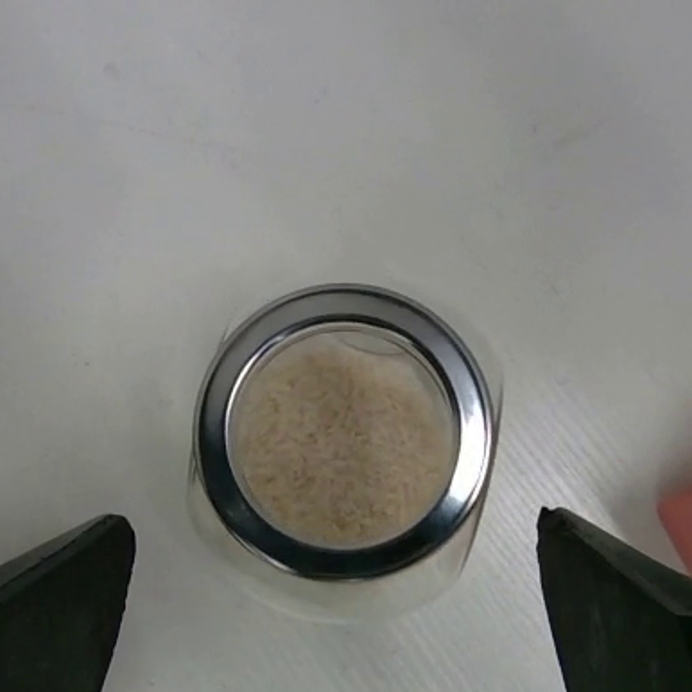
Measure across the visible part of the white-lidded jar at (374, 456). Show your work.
True span ~ 6.7 cm
Endpoints: (194, 431), (491, 473)
Span in the image = sqrt((491 - 194)**2 + (473 - 431)**2) = 300 px
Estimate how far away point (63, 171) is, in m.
0.267
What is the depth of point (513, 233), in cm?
26.7
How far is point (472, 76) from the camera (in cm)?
27.1
